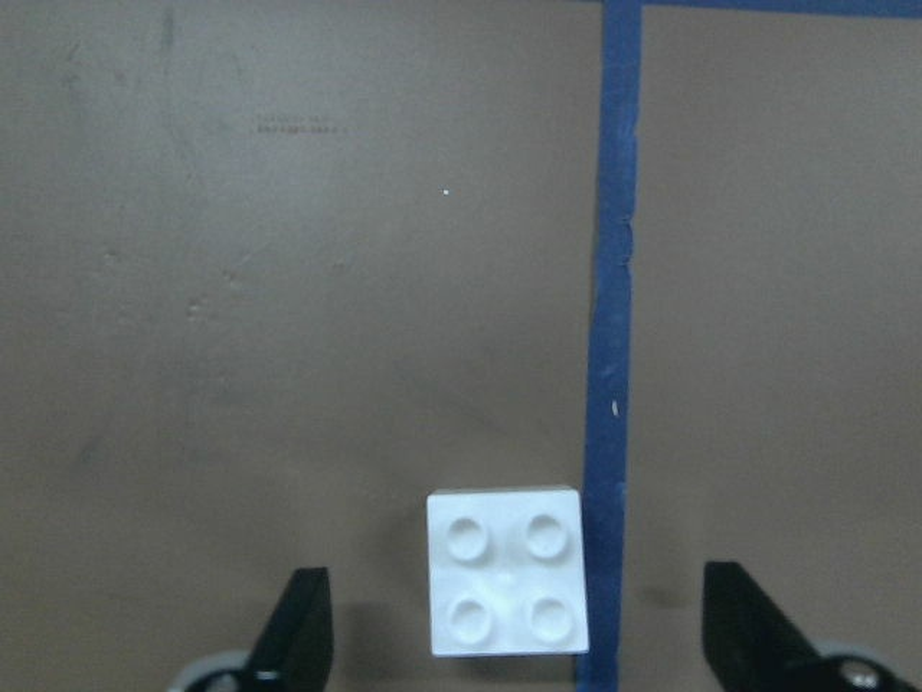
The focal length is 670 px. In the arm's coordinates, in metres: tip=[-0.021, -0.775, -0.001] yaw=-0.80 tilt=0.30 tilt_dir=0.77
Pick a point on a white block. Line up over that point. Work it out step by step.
White block: at (507, 580)
Spot straight below the gripper: (513, 587)
Offset right in the picture ≈ -0.002 m
Offset up in the picture ≈ 0.005 m
Picture right, in the arm's axes = (cos(yaw), sin(yaw)) = (cos(-0.80), sin(-0.80)) = (0.697, -0.717)
Picture up, in the arm's axes = (-sin(yaw), cos(yaw)) = (0.717, 0.697)
Move = offset right × picture right + offset up × picture up = -0.002 × (0.697, -0.717) + 0.005 × (0.717, 0.697) = (0.002, 0.005) m
Target = tip + move = (-0.021, -0.775) + (0.002, 0.005) = (-0.019, -0.770) m
Length of the move = √(0.002² + 0.005²) = 0.005 m
Lined up already (within 0.02 m)? 0.005 < 0.02, so yes
